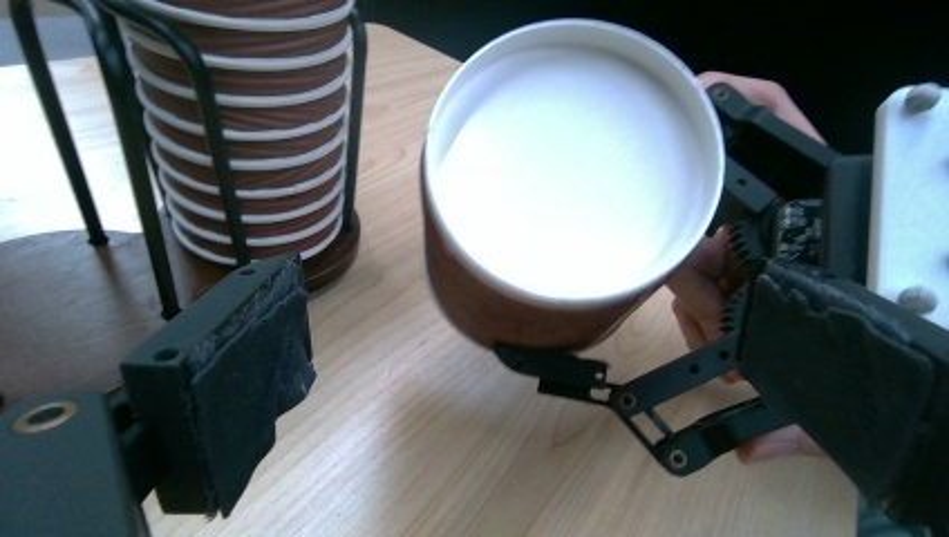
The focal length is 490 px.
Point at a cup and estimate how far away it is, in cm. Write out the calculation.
Position in the image: (574, 153)
Edge pixels: (424, 185), (721, 185)
Size in pixels = 721 − 424 = 297 px
Actual size ≈ 6.3 cm
Depth = focal length × actual size / size in pixels = 490 × 6.3 / 297 = 10.4 cm
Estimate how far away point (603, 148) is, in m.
0.112
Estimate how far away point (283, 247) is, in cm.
23.7
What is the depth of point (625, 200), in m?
0.109
